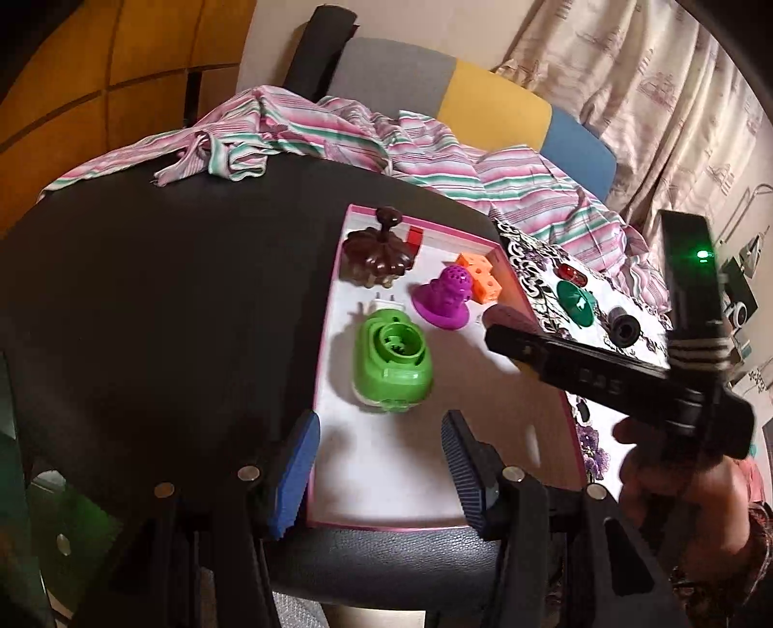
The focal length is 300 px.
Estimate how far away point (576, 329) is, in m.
0.331
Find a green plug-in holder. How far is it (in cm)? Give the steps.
Position in the image: (393, 363)
Endpoints: (354, 358), (430, 361)
Apparent span = √((430 - 354)² + (361 - 358)²) = 76 px
Physical span ≈ 4.7 cm
Distance = focal length · physical span / apparent span = 300 · 4.7 / 76 = 18.6 cm
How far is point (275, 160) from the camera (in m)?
0.413
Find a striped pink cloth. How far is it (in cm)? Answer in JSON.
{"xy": [513, 184], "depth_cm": 67.0}
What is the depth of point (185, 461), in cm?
13.7
